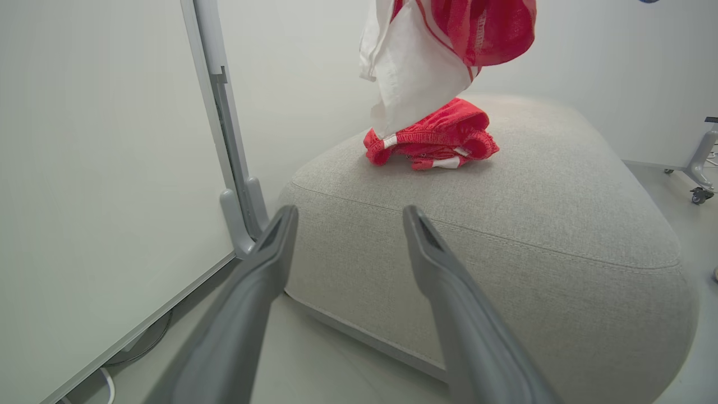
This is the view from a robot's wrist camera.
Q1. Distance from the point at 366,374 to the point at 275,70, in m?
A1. 0.727 m

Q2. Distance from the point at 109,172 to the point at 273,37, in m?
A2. 0.473 m

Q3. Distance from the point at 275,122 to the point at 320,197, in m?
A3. 0.423 m

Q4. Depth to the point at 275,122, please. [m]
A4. 0.751 m

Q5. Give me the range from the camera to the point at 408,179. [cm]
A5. 39.4 cm

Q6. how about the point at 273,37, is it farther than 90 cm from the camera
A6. No

